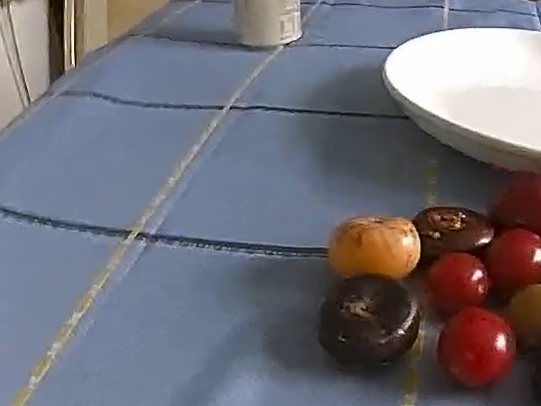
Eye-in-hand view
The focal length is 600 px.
Query: I want a half-size crop that excludes the dark round fruit near (370, 320). Which half do I discard, left or right?
A) right B) left
Result: A
Query: Someone sharing the camera's viewpoint is told to glance toward the dark round fruit near (370, 320). With 12 o'clock straight ahead, should they glance nearer 3 o'clock or 9 o'clock?
A) 3 o'clock B) 9 o'clock
Result: A
